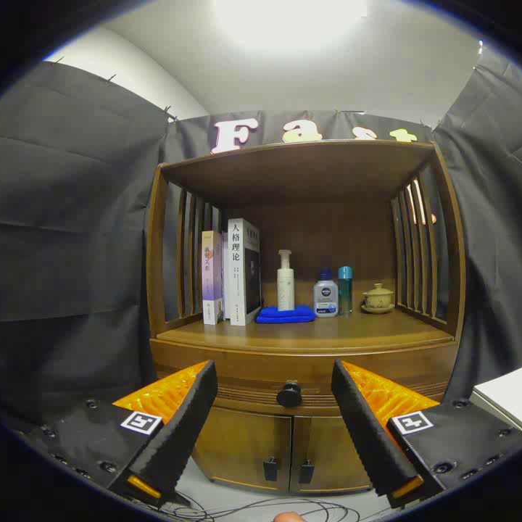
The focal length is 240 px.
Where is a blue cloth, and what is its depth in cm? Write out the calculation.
Position in the image: (301, 314)
Endpoints: (257, 315), (313, 313)
Apparent size = √((313 − 257)² + (315 − 313)²) = 56 px
Actual size ≈ 12.8 cm
Depth = focal length × actual size / apparent size = 240 × 12.8 / 56 = 54.9 cm
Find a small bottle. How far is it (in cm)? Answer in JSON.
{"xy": [346, 269], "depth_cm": 57.7}
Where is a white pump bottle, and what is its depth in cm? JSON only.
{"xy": [285, 272], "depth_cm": 59.5}
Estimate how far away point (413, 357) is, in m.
0.305
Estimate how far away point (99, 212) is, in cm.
75.5
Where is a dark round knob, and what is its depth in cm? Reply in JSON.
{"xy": [288, 396], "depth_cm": 28.9}
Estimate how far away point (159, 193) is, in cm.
40.6
